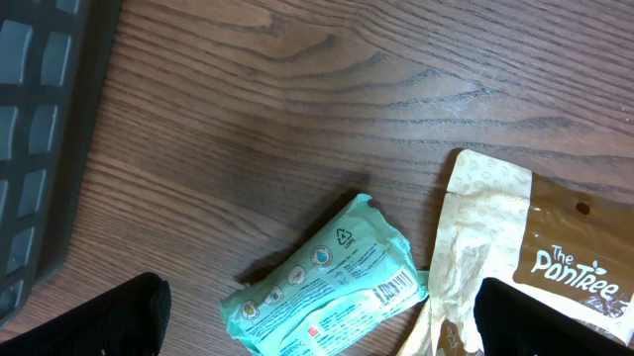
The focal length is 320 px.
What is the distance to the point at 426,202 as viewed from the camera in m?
0.206

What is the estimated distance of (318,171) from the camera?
209 millimetres

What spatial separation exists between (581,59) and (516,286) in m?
0.133

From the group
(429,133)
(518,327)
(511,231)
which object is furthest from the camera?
(429,133)

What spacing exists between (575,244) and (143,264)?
0.913 feet

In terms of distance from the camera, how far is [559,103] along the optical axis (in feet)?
0.613

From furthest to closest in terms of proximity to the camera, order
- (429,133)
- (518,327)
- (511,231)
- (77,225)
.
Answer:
(77,225)
(429,133)
(511,231)
(518,327)

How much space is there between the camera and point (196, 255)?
0.231 meters

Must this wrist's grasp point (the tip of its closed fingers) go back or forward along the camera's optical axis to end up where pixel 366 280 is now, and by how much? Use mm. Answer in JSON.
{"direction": "forward", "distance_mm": 100}

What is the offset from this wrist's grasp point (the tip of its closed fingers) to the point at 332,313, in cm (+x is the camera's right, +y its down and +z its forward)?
(1.0, 5.2, 10.9)

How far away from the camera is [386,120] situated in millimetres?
199

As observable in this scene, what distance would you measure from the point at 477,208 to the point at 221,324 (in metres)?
0.197

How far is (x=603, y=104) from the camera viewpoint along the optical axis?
18.5 cm

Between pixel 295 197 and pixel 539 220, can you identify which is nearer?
pixel 539 220

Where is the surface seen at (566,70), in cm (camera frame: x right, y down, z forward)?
(14.3, -6.2, 18.3)

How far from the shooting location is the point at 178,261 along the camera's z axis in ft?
0.765

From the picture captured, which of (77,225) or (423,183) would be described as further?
(77,225)

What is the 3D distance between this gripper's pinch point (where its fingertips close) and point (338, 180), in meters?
0.119

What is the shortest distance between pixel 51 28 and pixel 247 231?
151 mm

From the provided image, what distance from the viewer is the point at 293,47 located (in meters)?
0.196

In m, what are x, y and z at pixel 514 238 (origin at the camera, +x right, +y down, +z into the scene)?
(0.106, 0.032, 0.173)

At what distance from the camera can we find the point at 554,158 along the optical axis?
0.193 meters

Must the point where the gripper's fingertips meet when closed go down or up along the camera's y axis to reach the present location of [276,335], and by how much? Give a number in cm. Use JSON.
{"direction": "down", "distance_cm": 6.8}

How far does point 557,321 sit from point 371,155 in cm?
14.5

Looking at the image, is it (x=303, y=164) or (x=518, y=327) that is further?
(x=303, y=164)

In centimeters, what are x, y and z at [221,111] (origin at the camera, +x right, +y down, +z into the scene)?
(-6.3, -4.4, 20.8)

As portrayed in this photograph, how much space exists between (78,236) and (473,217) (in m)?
0.272
